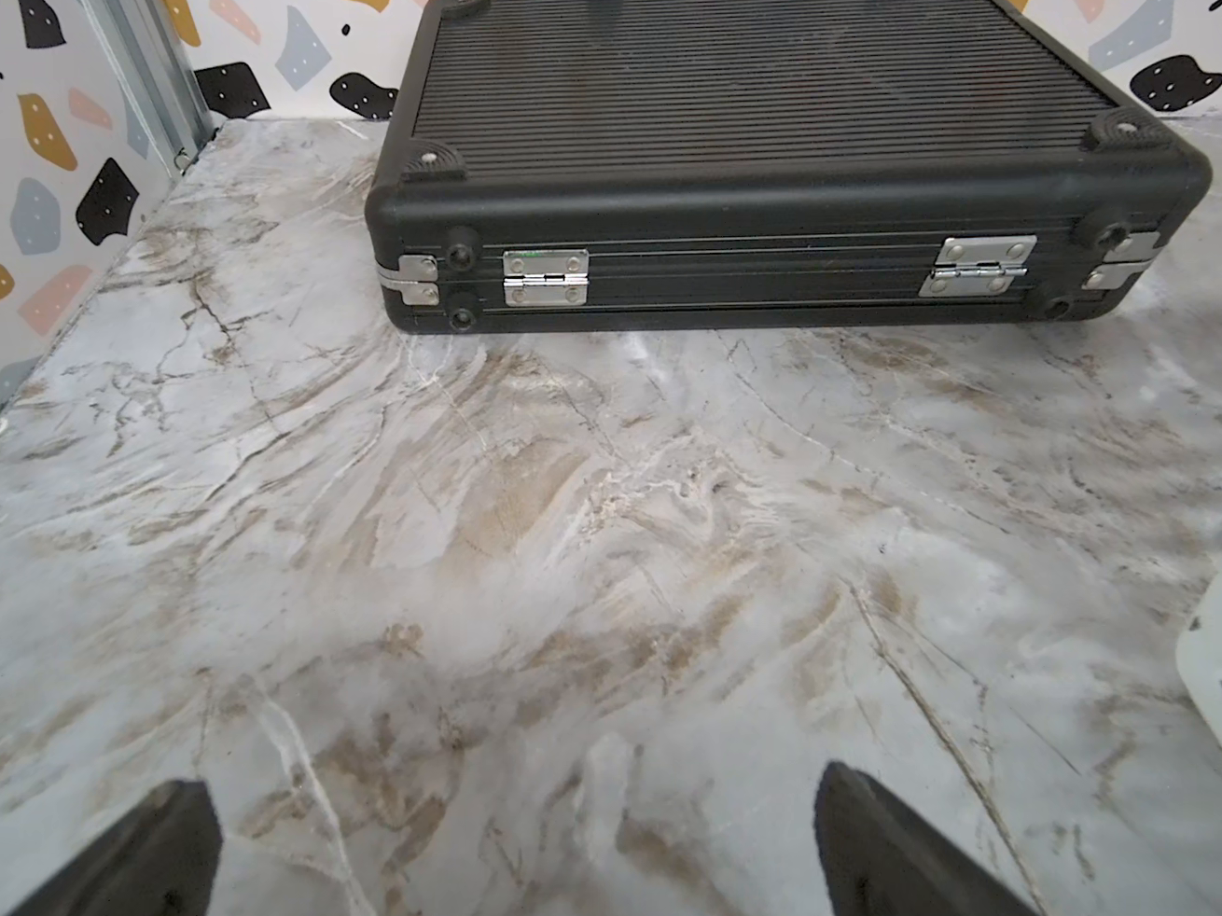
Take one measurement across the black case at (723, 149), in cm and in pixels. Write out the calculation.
Physical size ≈ 28.5 cm
Edge pixels: (378, 157), (1185, 139)
Size in the image = √((1185 - 378)² + (157 - 139)²) = 807 px
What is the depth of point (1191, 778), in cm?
15.7
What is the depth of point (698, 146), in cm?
23.6
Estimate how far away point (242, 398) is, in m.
0.256
